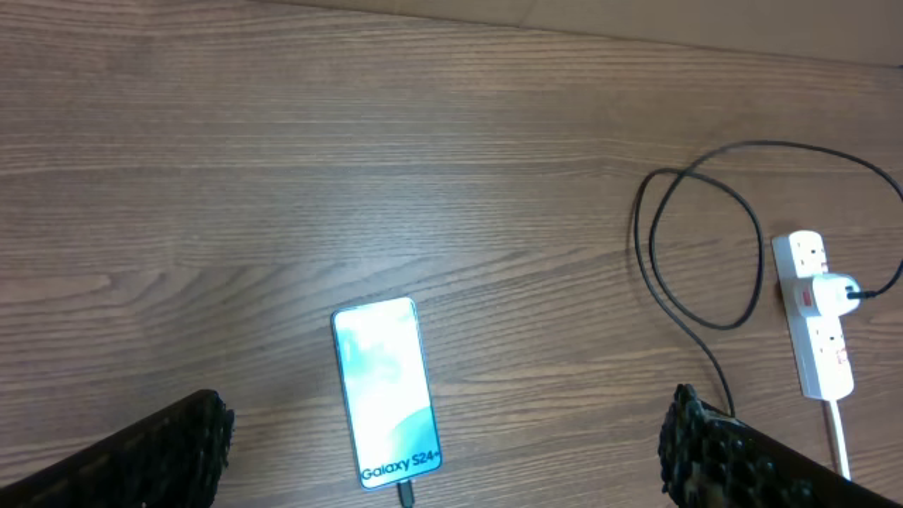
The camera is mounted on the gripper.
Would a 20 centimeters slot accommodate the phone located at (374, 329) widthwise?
yep
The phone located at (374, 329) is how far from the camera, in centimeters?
Approximately 41.5 centimeters.
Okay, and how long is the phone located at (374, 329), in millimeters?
158 millimeters or so.
